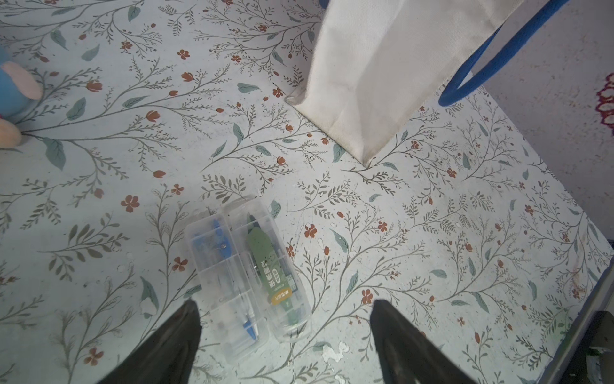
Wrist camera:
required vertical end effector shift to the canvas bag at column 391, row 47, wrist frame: 4.3 inches up
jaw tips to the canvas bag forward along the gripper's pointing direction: 7.1 inches
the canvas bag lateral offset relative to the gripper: 3.8 inches right
